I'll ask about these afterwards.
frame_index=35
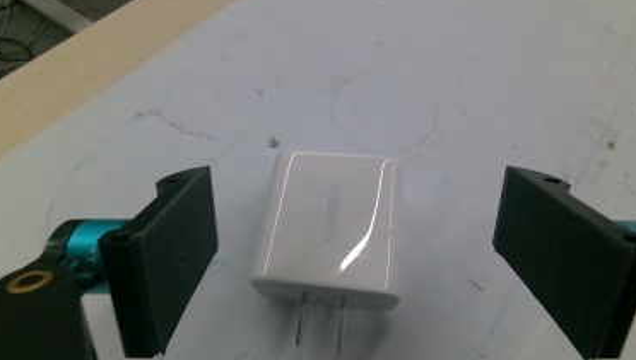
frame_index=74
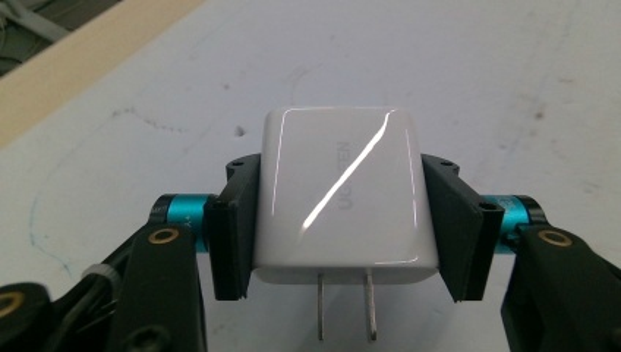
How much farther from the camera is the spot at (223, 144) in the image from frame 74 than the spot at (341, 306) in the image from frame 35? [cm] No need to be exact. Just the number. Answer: 3
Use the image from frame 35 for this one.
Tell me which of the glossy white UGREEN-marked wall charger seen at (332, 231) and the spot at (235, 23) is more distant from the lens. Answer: spot at (235, 23)
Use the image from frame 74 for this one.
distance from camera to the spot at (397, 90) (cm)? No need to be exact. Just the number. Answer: 17
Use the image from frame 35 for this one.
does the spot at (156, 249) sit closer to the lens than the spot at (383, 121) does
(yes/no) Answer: yes
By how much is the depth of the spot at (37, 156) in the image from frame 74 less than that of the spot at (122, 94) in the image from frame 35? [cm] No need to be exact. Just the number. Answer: 3
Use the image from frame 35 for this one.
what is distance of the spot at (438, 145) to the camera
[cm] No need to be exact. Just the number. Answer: 17
